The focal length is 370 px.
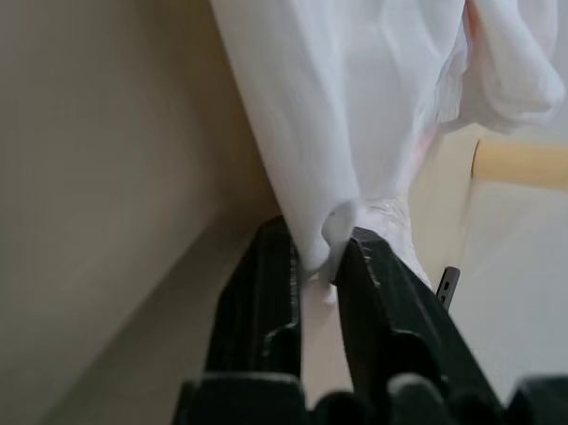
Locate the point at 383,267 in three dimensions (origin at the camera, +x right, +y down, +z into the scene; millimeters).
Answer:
(19, 10, 70)

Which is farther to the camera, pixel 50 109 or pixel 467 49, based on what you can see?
pixel 467 49

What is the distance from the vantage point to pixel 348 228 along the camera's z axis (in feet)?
0.253

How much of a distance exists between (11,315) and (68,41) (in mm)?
48

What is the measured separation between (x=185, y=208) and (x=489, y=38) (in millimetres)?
145

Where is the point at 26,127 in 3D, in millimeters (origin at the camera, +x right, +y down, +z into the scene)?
(-42, -14, 60)

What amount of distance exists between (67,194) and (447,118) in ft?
0.561

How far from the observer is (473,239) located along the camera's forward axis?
0.564 m

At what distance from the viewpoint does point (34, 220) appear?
6.4cm

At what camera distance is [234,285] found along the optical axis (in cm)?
6.5

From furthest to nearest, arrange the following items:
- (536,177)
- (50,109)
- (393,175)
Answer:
(536,177), (393,175), (50,109)

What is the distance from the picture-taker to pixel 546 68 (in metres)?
0.163

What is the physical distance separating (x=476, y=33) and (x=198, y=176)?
14.1 centimetres

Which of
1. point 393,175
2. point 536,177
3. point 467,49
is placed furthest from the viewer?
point 536,177

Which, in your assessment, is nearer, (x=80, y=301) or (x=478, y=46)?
(x=80, y=301)

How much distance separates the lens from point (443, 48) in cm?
11.9

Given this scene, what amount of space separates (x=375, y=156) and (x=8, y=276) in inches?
3.17

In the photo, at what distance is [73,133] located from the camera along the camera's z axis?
0.065 meters

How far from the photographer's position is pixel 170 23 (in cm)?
7.0

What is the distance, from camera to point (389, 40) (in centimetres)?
9.2

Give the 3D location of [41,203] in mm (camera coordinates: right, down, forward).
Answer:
(-42, -2, 64)

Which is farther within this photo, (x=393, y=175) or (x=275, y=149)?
(x=393, y=175)
